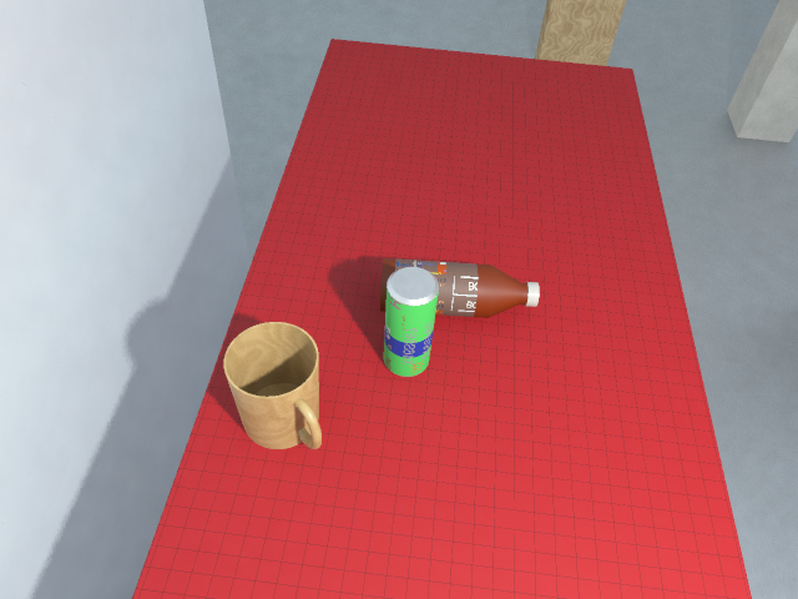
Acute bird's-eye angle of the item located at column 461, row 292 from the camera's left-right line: 3°
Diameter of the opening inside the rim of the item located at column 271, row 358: 8.6 centimetres
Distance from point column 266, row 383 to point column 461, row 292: 24.6 centimetres
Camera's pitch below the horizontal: 49°
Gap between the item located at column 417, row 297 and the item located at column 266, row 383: 8.5 centimetres
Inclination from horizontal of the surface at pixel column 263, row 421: 87°
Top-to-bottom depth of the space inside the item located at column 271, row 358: 10.1 centimetres
